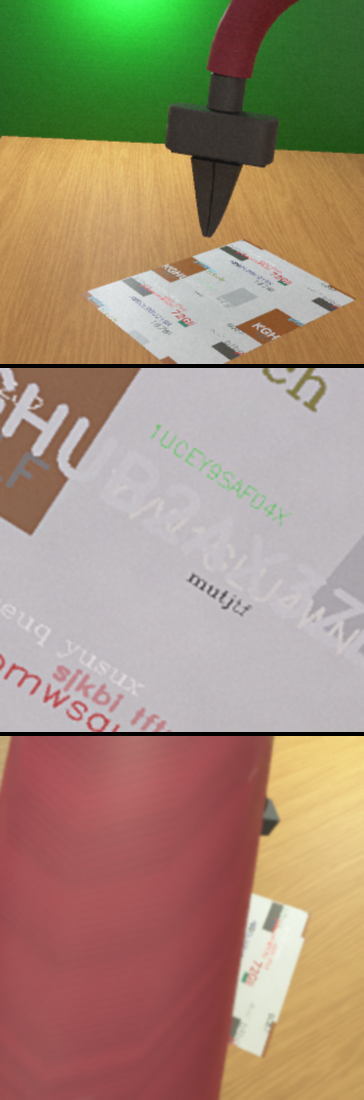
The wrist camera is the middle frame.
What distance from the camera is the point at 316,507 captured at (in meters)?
0.18

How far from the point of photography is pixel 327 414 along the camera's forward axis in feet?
0.56

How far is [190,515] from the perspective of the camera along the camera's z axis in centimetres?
18.3

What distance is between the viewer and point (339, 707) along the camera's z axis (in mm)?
199

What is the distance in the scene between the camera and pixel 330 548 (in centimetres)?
18.4

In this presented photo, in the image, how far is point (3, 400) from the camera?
0.579ft
